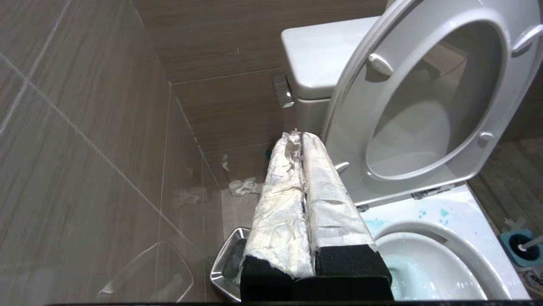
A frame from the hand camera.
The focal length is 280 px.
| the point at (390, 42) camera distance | 357 mm |
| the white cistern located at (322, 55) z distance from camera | 485 mm |
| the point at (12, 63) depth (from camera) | 230 mm |
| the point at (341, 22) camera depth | 552 mm |
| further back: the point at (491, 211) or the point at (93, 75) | the point at (491, 211) |
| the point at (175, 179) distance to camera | 636 mm |
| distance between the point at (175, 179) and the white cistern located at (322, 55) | 418 mm |
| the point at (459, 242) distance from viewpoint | 620 mm |
